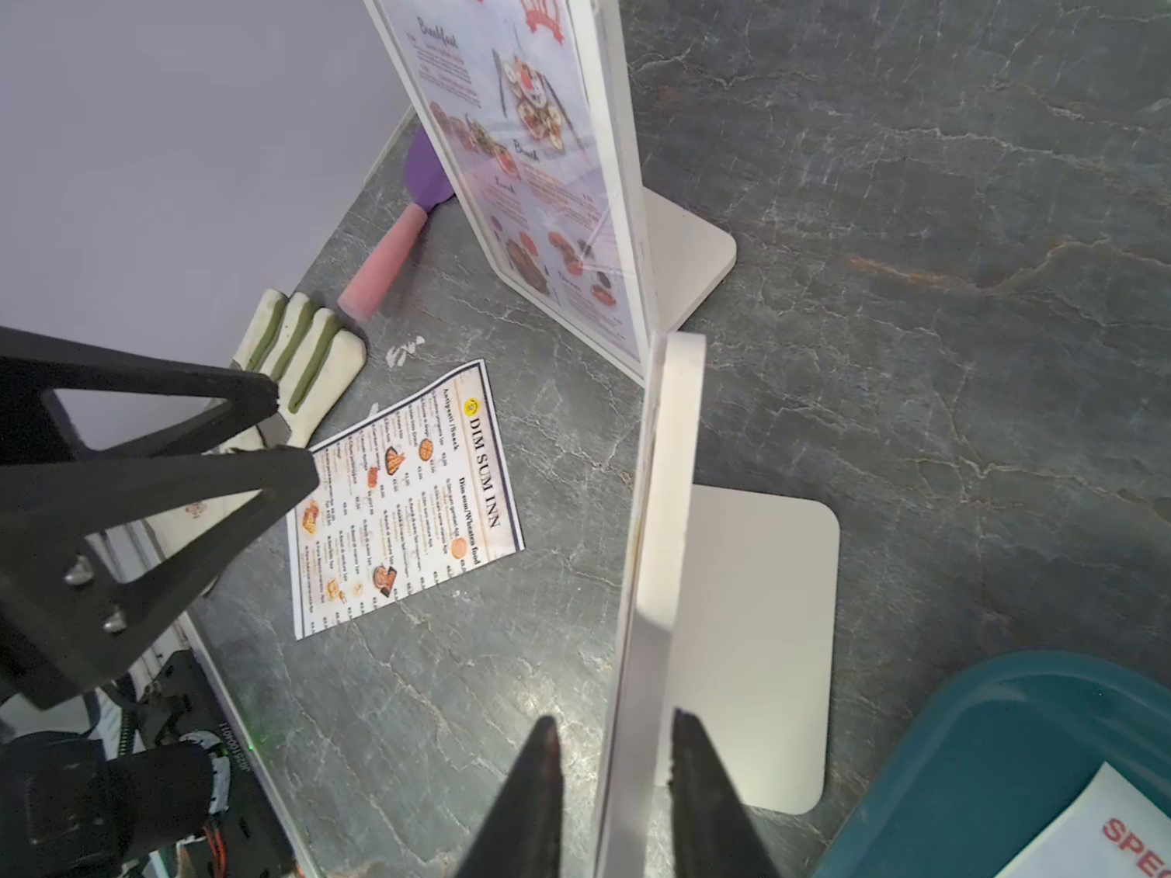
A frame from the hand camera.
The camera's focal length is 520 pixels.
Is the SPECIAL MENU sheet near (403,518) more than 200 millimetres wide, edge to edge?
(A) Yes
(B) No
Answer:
B
